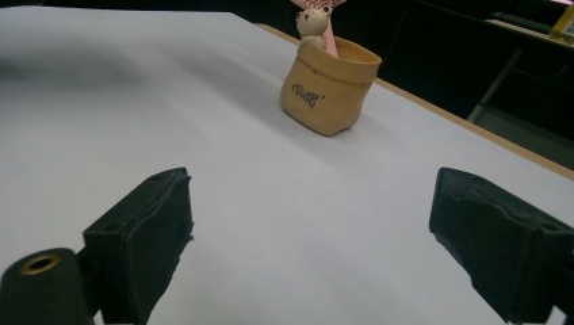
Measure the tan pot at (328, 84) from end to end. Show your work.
Real size ~ 10.2 cm
Edge pixels: (308, 128), (347, 40)
Size in pixels = sqrt((347 - 308)**2 + (128 - 40)**2) = 96 px
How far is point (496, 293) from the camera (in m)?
0.069
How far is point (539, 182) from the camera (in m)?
0.318
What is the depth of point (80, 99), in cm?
25.3
